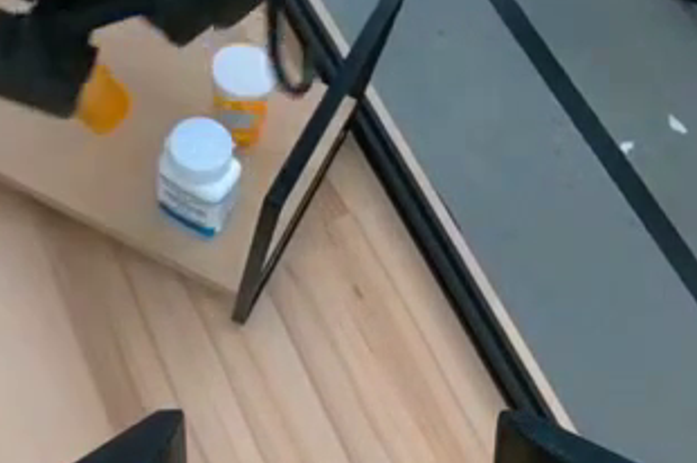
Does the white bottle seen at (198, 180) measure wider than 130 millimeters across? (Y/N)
N.

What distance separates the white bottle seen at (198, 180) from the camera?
455 millimeters.

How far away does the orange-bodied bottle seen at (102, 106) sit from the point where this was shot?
511 millimeters.

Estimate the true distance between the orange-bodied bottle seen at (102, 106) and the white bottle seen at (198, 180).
112 millimeters.

